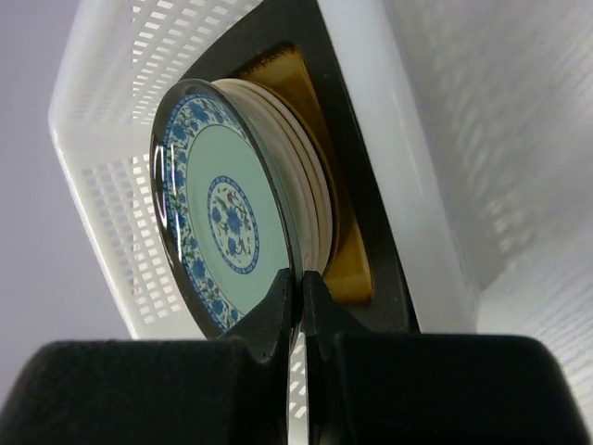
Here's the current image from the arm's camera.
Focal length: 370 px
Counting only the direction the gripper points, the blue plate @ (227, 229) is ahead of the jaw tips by 4.3 centimetres.
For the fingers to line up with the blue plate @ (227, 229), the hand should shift 3.6 centimetres to the left.
